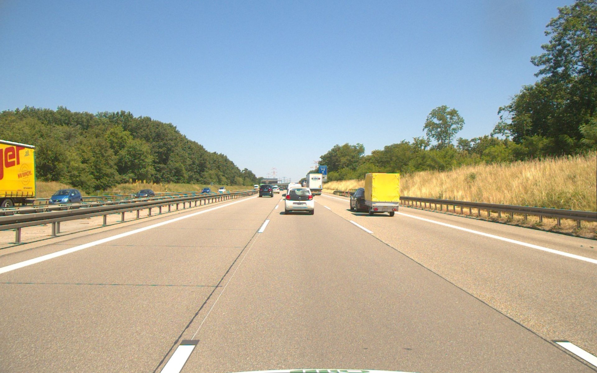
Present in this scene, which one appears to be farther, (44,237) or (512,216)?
(512,216)

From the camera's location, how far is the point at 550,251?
12545 mm

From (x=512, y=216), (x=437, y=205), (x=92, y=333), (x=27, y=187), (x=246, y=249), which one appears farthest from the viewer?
(x=437, y=205)

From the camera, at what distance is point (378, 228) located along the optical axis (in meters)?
19.2

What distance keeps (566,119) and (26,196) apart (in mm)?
43772

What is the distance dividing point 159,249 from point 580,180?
18.3 metres

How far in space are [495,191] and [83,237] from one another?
24.2 metres

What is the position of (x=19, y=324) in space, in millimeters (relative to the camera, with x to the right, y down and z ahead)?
(-3119, 1472, 5519)

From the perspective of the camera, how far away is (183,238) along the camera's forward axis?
47.6 ft

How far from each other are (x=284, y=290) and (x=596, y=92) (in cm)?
4310

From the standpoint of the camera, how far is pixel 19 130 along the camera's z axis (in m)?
74.1

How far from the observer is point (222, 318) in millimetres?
5886

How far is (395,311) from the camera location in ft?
20.2

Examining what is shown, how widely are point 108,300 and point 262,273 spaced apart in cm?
294

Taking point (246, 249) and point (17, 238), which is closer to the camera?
point (246, 249)

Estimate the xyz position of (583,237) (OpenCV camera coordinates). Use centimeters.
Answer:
(931, 171, 1668)

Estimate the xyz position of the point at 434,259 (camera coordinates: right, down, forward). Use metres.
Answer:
(2.85, 1.57, 10.90)

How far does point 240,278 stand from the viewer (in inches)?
332

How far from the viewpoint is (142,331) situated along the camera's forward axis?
5.27 metres

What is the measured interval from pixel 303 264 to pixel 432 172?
4905 cm

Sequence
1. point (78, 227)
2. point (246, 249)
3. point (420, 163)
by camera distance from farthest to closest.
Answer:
point (420, 163) → point (78, 227) → point (246, 249)

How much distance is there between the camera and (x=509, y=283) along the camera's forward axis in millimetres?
8198

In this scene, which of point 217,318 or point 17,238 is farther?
point 17,238
